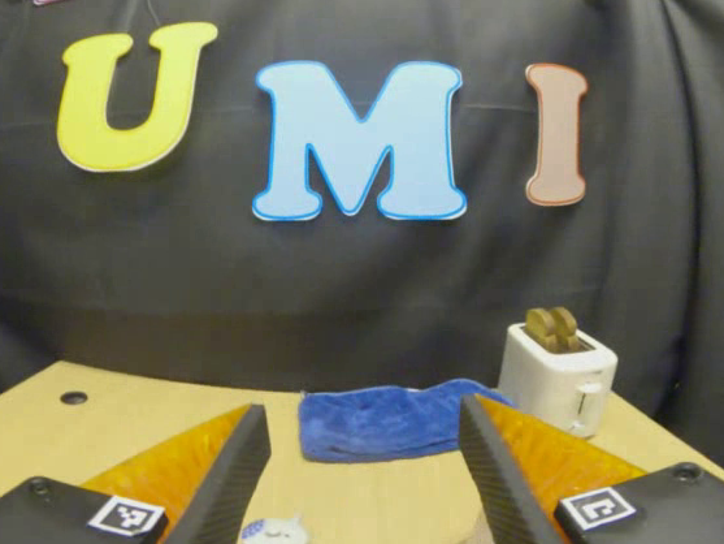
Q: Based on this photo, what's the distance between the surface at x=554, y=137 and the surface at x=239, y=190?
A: 0.605 m.
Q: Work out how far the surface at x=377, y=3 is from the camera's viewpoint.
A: 0.647 m.
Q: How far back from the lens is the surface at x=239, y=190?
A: 0.692 m.
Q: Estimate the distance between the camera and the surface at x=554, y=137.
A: 0.704 m.
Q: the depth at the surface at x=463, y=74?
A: 0.673 m.
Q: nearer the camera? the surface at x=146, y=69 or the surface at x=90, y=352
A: The surface at x=146, y=69.
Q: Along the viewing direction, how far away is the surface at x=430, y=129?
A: 0.681 m.
